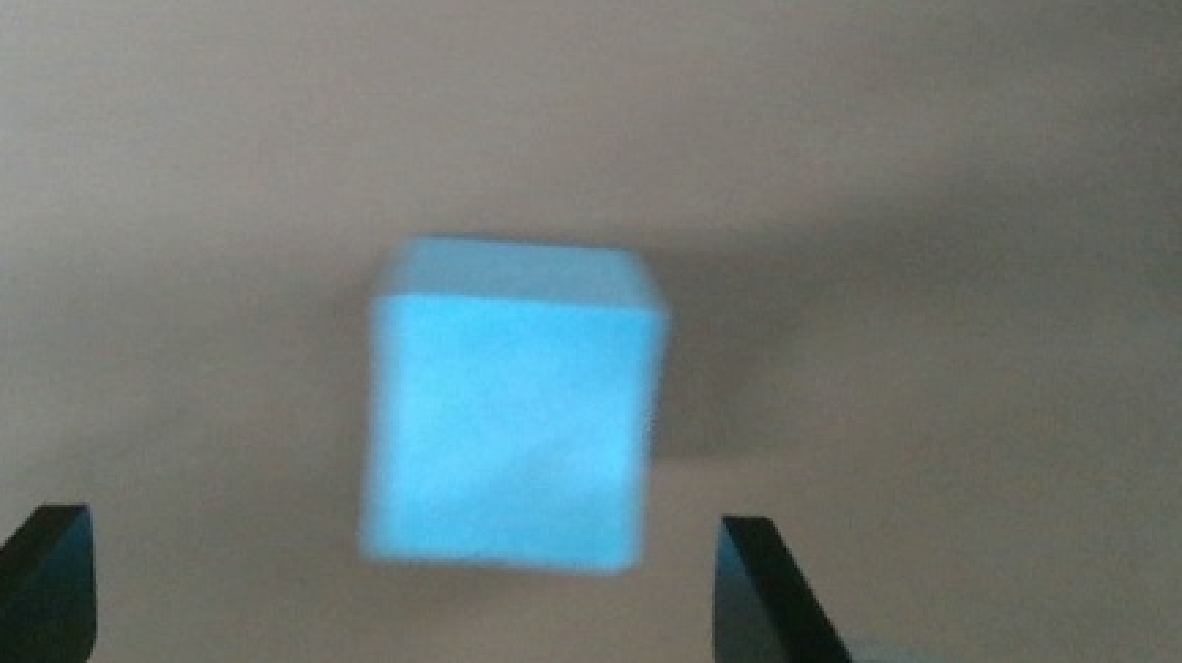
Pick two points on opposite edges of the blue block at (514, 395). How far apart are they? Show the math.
Physical span ~ 7.7 cm
Edge pixels: (503, 565), (525, 244)
Span in pixels = sqrt((525 - 503)**2 + (565 - 244)**2) = 322 px
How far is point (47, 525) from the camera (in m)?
0.141
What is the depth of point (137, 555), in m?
0.299
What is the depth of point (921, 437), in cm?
28.5
